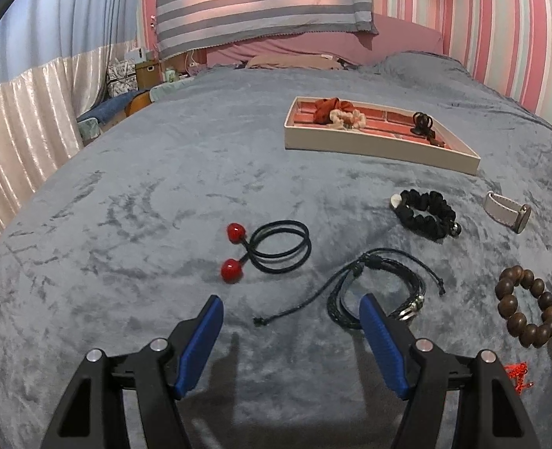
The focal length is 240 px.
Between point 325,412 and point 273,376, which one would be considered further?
point 273,376

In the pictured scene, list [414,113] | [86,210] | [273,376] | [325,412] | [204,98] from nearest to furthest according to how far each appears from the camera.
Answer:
[325,412] < [273,376] < [86,210] < [414,113] < [204,98]

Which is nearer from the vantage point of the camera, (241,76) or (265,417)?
(265,417)

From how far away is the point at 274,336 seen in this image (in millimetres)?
141

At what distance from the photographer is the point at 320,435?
0.295 ft

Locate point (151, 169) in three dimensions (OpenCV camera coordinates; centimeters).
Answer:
(-18.7, -8.3, 32.3)

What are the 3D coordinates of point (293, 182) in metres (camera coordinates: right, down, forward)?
(0.020, -0.048, 0.270)

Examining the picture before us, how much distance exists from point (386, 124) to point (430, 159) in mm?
190

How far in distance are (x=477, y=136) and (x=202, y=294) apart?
72.5 cm

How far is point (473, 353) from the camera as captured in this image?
10.8 cm

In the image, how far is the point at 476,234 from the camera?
198 mm

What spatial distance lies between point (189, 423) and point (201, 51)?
2181 millimetres

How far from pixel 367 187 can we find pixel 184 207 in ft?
0.666

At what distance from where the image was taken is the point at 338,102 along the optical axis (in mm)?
411

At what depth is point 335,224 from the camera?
21.3 cm

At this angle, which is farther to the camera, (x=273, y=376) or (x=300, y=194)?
(x=300, y=194)

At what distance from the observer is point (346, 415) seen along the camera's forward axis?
97 mm

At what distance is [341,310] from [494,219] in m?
0.258

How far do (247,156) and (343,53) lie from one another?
1.777 m

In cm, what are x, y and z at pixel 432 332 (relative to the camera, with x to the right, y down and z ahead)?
(10.6, 7.4, 12.8)

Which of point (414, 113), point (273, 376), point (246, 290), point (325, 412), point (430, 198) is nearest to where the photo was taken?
point (325, 412)

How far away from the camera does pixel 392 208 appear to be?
8.90 inches

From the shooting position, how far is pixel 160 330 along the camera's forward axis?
0.472ft
